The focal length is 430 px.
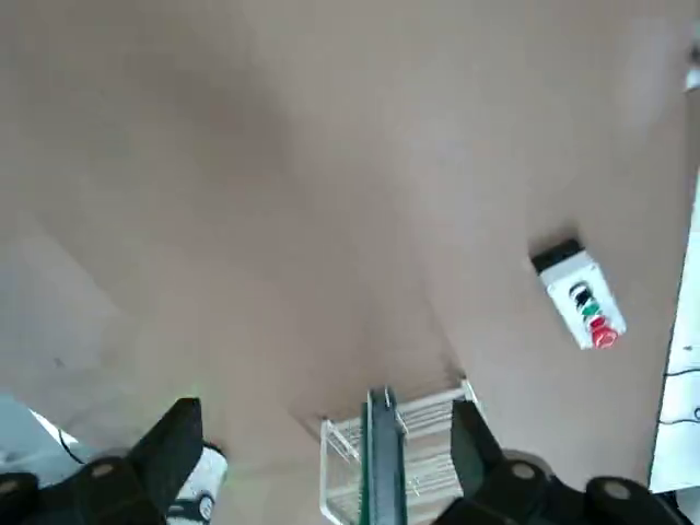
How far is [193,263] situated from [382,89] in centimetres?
35.5

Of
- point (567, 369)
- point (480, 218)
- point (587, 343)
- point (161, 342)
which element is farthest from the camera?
point (567, 369)

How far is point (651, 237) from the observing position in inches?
24.55

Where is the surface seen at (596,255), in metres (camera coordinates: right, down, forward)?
(0.371, -0.020, 0.639)

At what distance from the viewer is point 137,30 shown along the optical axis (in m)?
0.432

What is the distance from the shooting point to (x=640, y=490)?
3.49 inches

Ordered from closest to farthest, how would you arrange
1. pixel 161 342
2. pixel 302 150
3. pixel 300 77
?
pixel 300 77, pixel 302 150, pixel 161 342

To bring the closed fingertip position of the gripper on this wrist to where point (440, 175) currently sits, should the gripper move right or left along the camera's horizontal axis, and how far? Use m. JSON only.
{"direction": "right", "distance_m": 0.122}

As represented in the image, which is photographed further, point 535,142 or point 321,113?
point 535,142

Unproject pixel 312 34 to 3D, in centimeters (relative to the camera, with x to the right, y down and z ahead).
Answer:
(-4.2, -24.6, 44.3)

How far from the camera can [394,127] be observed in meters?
0.507

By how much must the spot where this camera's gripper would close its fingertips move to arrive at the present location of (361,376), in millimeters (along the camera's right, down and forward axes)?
(26, 150, 629)

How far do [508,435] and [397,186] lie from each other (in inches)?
26.39

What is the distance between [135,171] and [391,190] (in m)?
0.323

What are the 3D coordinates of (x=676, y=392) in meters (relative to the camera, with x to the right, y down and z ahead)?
(0.666, 0.254, 0.863)

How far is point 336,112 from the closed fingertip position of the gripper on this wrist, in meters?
0.410

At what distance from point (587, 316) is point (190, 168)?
1.912 ft

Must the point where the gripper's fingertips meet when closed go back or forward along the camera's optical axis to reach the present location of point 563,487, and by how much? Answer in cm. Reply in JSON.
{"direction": "back", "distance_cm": 5.9}

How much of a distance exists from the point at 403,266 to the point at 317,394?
1.090 feet

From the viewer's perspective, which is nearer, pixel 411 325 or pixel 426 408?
pixel 411 325

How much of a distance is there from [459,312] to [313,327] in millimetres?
243

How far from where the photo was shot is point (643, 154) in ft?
1.781

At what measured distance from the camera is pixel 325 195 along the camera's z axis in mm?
558

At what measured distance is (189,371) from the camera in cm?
75.5

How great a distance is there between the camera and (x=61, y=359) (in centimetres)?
72.3

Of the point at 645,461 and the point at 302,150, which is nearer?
the point at 302,150

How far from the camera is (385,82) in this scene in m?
0.476
